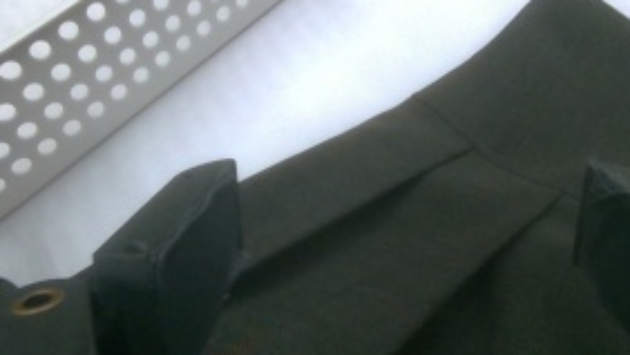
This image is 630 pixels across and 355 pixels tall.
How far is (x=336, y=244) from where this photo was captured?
22.9 centimetres

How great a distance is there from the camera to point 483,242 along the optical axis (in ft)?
0.709

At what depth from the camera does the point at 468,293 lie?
208mm

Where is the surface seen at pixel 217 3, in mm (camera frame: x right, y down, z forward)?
(-55, -101, 282)

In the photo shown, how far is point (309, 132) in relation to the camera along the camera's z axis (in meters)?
0.269

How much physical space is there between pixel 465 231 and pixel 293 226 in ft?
0.263

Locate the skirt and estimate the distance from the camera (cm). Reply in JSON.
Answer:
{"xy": [559, 146], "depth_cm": 23.2}

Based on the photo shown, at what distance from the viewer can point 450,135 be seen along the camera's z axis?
0.806 feet

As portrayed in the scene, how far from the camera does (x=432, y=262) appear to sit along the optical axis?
0.218m

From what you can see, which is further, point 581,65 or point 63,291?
point 581,65

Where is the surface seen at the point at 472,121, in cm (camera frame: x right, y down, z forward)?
(8.3, -2.9, 24.7)

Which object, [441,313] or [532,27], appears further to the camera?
[532,27]

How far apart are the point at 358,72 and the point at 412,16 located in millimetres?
55

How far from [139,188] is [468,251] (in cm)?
17.3

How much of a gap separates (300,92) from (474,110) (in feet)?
0.326

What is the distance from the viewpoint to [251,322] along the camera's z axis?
0.217 meters

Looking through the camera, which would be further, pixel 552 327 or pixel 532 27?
pixel 532 27

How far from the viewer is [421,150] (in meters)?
0.244
